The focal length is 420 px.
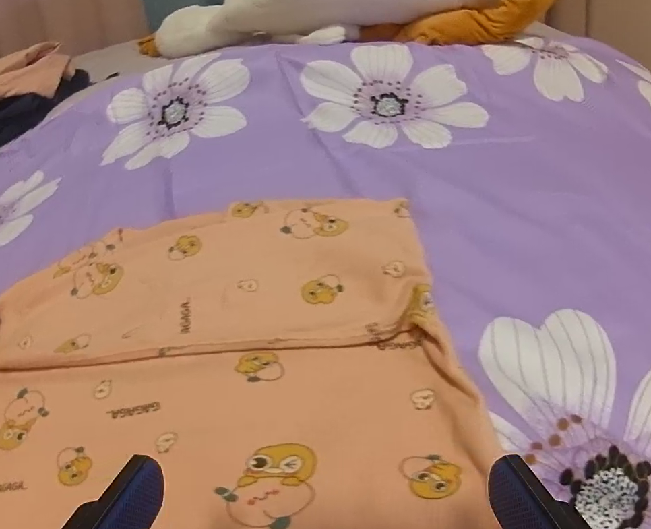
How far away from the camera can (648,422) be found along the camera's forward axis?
16.1 cm

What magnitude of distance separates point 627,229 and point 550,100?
0.306 m

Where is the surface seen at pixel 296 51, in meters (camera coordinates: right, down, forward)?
(-0.042, -0.311, 0.546)

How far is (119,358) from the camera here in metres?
0.227

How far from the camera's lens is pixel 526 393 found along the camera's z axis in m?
0.182

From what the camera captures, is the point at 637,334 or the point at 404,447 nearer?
the point at 404,447

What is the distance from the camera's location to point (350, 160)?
1.290ft

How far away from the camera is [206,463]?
172mm

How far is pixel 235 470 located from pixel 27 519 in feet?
0.415

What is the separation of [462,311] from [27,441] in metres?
0.276

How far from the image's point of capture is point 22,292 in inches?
11.97

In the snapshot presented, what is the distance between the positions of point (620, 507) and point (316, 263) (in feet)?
0.744

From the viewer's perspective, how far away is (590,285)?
24.4 cm

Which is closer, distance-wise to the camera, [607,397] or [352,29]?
[607,397]

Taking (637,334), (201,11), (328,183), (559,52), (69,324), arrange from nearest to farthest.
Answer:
1. (637,334)
2. (69,324)
3. (328,183)
4. (559,52)
5. (201,11)

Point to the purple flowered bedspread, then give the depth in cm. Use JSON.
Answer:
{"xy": [567, 164], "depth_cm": 37.6}

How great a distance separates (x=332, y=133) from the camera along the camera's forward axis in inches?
17.61

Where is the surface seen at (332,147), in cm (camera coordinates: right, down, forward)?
(0.7, -12.0, 41.5)
